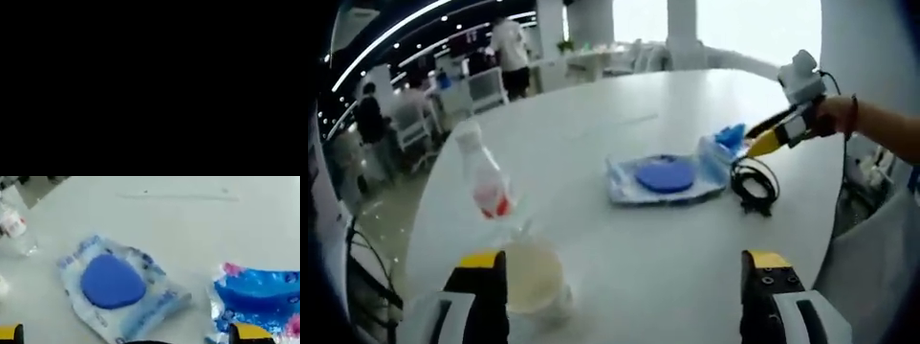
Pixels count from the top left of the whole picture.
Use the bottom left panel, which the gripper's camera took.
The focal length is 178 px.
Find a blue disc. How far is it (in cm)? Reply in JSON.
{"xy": [116, 287], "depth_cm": 23.5}
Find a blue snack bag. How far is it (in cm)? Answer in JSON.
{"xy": [262, 303], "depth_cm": 13.9}
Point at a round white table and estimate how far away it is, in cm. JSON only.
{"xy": [255, 193], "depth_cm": 31.5}
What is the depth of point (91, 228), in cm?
38.9
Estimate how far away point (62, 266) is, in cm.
30.0
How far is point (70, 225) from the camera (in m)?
0.431
